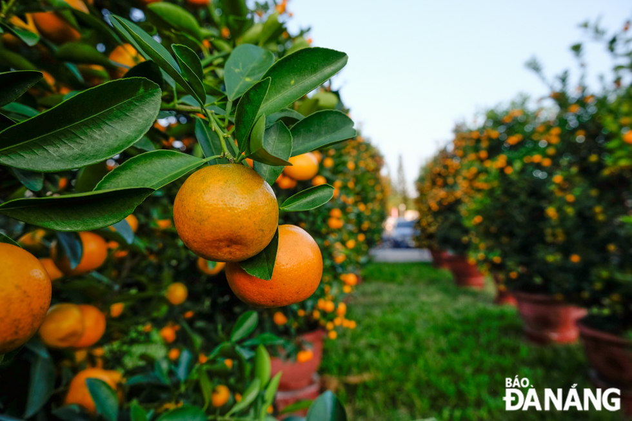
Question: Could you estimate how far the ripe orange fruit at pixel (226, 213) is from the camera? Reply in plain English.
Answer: It's 227 mm away.

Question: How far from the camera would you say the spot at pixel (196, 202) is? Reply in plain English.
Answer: Around 228 mm.

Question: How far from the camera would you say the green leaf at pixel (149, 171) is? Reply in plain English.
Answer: I'd estimate 228 mm.

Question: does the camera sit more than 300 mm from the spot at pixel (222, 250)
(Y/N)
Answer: N.

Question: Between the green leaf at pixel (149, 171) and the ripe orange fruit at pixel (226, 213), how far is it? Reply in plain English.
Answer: Somewhere around 48 mm.

